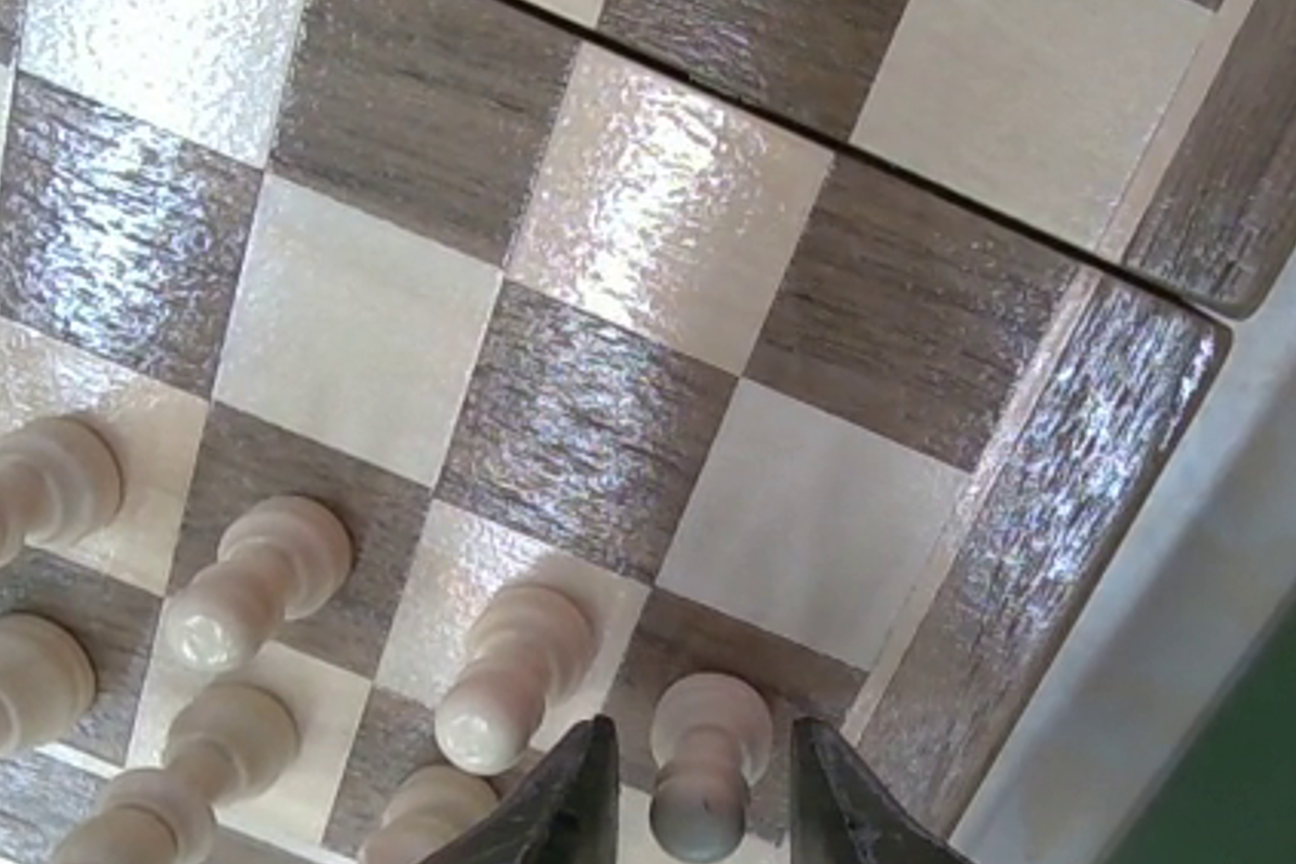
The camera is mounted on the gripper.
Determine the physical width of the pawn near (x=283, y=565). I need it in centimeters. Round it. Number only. 1
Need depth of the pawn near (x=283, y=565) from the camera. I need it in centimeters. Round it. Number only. 15
